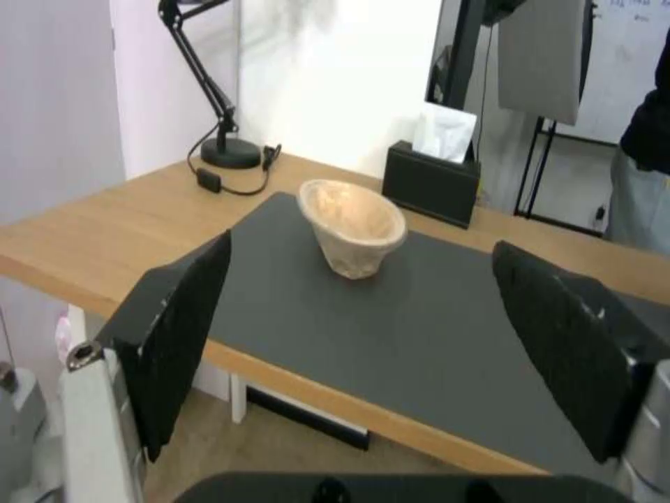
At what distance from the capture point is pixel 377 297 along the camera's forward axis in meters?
0.47

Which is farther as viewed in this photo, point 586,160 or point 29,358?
point 586,160

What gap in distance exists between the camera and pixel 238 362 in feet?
1.16

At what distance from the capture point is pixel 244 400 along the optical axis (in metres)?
1.28

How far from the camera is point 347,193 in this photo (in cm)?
58.2

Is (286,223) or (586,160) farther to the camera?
(586,160)

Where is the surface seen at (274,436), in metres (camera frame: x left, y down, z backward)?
(0.219, 0.513, -1.259)

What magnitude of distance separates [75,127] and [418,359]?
1057mm

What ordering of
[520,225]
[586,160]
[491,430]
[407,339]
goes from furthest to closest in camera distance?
[586,160] > [520,225] > [407,339] > [491,430]

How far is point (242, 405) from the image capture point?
1270 millimetres

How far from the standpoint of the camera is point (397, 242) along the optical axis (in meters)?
0.43

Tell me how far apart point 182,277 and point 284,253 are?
427mm

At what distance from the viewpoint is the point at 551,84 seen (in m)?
1.71

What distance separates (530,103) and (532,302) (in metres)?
2.14

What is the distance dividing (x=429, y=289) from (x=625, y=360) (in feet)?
1.43

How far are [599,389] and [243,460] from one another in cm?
126.8

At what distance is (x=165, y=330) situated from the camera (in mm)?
88

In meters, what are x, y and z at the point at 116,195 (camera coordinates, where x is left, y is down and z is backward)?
(0.382, -0.076, -0.590)

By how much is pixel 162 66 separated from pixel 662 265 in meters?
1.34

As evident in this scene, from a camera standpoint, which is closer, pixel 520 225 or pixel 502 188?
pixel 520 225

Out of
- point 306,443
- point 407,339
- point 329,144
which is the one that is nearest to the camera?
point 407,339

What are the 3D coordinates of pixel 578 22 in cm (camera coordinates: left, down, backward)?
(-109.3, -76.9, -148.7)

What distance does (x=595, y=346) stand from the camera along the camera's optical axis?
84mm
